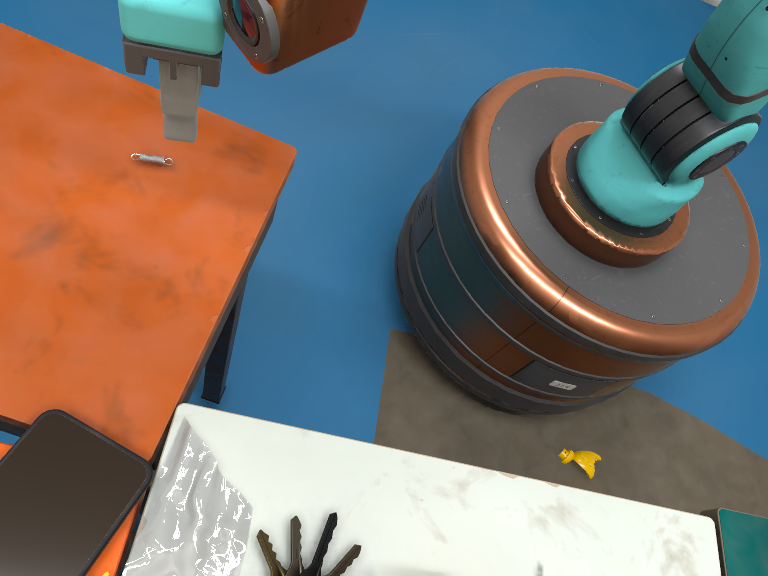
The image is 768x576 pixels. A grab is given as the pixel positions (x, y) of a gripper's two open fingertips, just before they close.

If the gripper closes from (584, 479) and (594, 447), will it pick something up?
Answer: Yes

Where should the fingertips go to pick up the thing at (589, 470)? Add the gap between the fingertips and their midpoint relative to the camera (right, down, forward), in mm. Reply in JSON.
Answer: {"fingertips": [[564, 443], [591, 479]], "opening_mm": 89, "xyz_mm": [410, 366, 1268]}

